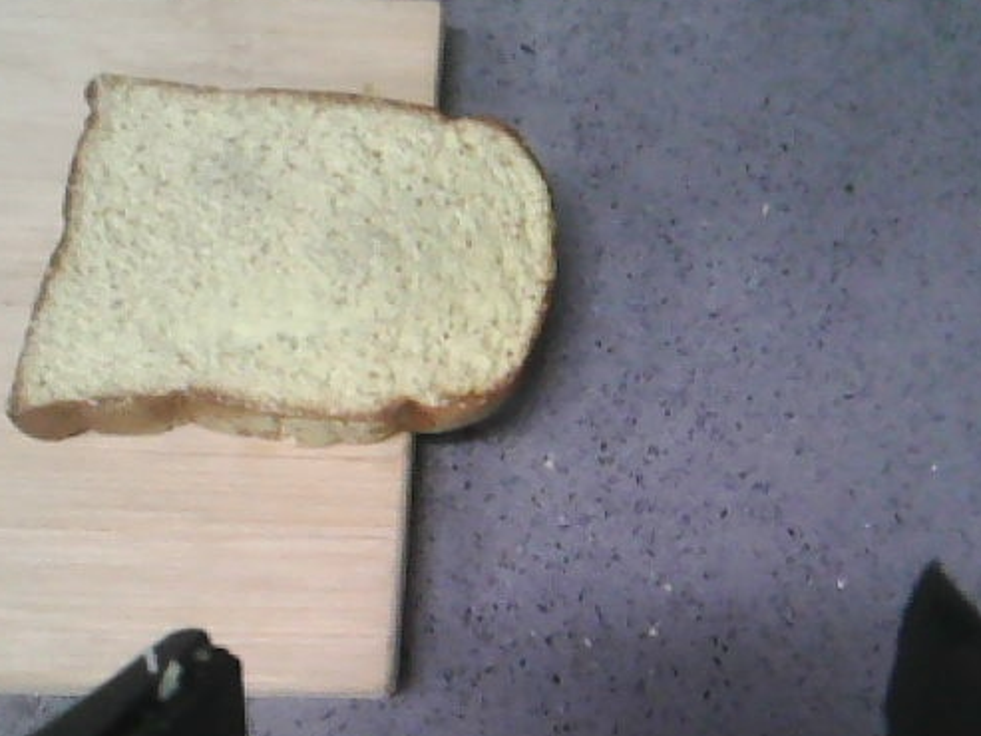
the slice breadth	141 mm.
the slice depth	284 mm.
